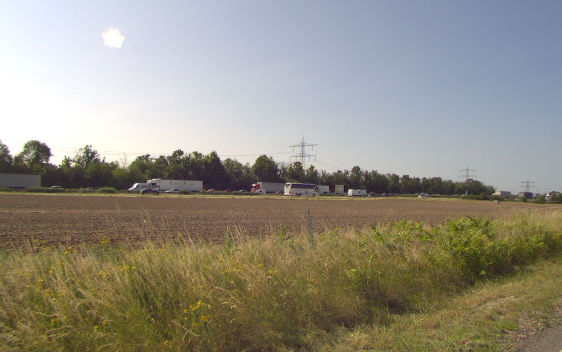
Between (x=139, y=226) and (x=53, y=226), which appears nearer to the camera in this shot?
(x=53, y=226)

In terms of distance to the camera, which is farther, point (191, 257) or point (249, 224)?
point (249, 224)

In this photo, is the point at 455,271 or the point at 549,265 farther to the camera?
the point at 549,265

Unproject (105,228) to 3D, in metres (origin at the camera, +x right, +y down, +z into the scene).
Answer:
(-5.52, 1.59, 12.84)

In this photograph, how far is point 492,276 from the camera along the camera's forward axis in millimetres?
8856

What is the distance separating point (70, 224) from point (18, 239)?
4.11 m

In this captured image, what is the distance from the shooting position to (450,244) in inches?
352

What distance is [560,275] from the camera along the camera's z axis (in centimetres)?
888

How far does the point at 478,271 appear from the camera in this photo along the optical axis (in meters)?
9.22

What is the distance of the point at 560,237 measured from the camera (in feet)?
44.9

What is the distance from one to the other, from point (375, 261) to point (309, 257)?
1.43 metres

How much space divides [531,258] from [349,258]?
5694 millimetres

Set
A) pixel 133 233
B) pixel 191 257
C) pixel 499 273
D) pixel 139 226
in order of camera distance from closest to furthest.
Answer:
pixel 191 257
pixel 499 273
pixel 133 233
pixel 139 226

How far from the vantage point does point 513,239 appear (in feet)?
35.6

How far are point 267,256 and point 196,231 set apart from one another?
7343 millimetres

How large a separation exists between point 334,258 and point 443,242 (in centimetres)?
324

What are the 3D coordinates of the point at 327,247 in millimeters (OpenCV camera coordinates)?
(756, 1147, 7051)

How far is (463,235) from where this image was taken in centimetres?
941

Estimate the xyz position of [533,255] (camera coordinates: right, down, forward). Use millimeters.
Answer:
(6361, 1943, 11276)

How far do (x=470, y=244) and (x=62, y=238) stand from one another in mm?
9600

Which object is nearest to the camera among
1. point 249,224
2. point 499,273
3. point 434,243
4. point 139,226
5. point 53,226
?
point 499,273

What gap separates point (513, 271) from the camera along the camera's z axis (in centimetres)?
962

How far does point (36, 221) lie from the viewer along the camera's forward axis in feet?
47.4
